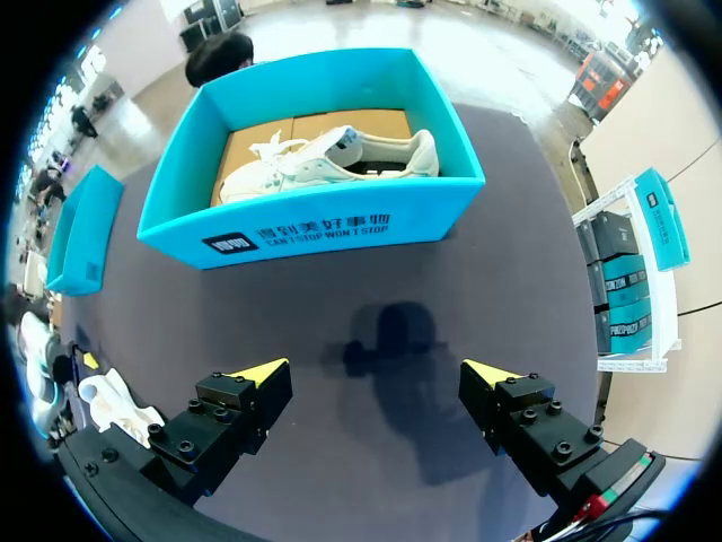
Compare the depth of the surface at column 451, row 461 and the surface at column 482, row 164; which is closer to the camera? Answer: The surface at column 451, row 461 is nearer.
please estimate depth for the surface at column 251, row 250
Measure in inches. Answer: I'd estimate 10.2 inches.
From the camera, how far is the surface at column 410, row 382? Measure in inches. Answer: I'd estimate 11.0 inches.
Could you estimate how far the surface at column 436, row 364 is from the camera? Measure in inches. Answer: The camera is 11.2 inches from the surface at column 436, row 364.
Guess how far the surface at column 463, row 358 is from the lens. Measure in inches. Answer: I'd estimate 11.3 inches.
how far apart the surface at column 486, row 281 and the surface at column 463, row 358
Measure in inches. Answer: It's about 4.4 inches.
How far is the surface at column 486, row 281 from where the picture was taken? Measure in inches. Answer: 12.3 inches.
